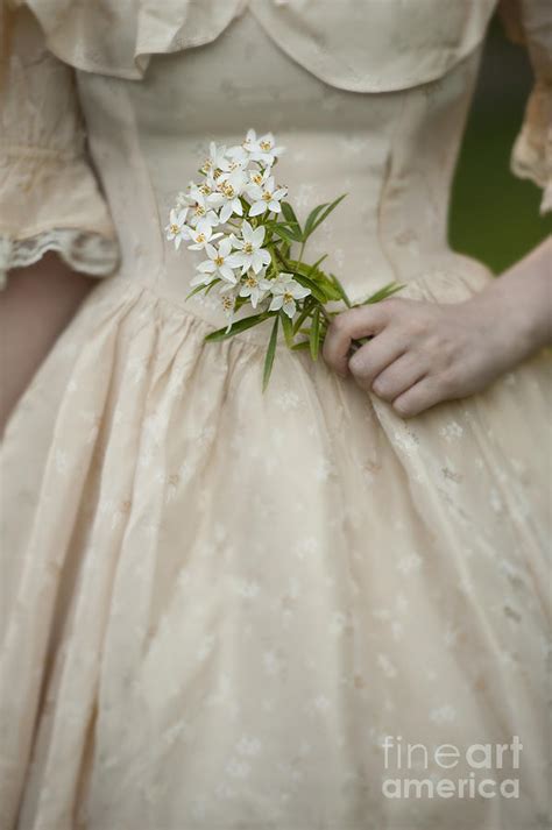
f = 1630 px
The maximum extent of the green leaf at <270, 354> is roughly 5 centimetres.
The maximum extent of the white flower at <252, 248> is roughly 4 centimetres.
The estimated width of the dress bodice at <313, 158> is 27 centimetres.
The real-world distance between the green leaf at <270, 354> and the dress bodice at <313, 158> is approximately 17 centimetres.
